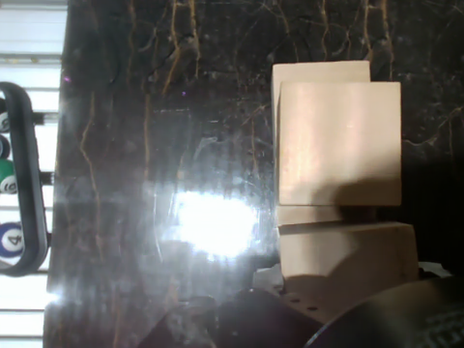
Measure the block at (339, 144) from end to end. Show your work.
True size ≈ 5.9 cm
Edges: (277, 144), (400, 144)
Size in pixels = 400 - 277 = 123 px
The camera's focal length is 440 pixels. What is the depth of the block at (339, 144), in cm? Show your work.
Distance from the camera = focal length × true size / size in pixels = 440 × 5.9 / 123 = 21.1 cm
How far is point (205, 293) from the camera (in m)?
0.316
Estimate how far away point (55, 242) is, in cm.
31.9
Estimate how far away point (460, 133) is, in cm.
32.8
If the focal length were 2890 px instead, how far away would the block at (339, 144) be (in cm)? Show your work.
Distance from the camera = focal length × true size / size in pixels = 2890 × 5.9 / 123 = 138.6 cm
